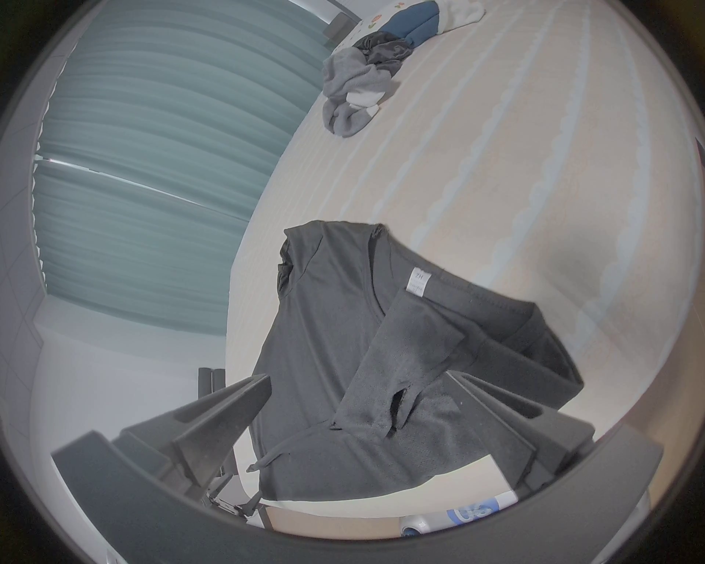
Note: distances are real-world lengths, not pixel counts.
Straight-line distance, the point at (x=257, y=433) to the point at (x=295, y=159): 93.9 cm.
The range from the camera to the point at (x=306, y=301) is 30.1 cm.
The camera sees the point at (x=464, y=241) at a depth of 14.8 cm.
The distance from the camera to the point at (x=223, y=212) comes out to 135.6 cm.
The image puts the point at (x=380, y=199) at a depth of 23.8 cm.
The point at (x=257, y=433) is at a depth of 35.4 cm.
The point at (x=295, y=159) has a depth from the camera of 69.6 cm.
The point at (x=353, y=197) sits 28.8 cm from the camera.
